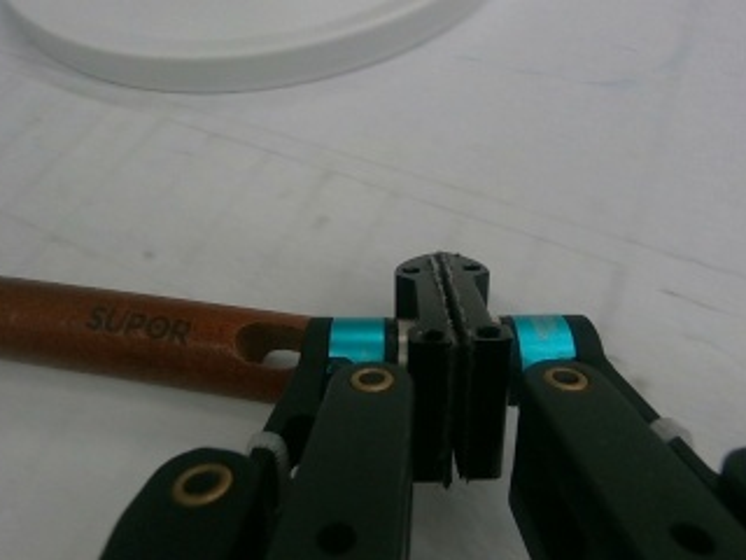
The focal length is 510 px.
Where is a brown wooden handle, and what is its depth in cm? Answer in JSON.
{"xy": [78, 325], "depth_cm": 10.2}
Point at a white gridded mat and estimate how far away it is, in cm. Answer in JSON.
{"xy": [649, 176], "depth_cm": 13.3}
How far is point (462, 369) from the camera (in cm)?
7.4
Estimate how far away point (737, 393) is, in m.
0.103
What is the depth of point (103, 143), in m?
0.151
